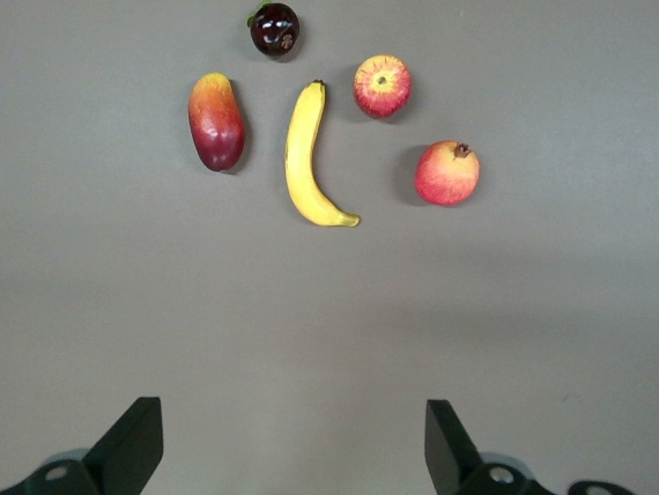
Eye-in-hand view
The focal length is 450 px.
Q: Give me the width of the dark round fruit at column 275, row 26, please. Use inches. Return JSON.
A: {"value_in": 2.5}
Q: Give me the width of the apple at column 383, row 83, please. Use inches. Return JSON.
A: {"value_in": 2.6}
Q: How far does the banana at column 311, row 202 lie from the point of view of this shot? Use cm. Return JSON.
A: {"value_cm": 58.1}
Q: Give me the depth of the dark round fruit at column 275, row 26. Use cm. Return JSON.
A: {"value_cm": 53.8}
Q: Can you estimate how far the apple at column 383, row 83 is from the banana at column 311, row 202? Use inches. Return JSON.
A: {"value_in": 6.6}
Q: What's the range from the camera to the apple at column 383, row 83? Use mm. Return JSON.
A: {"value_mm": 523}
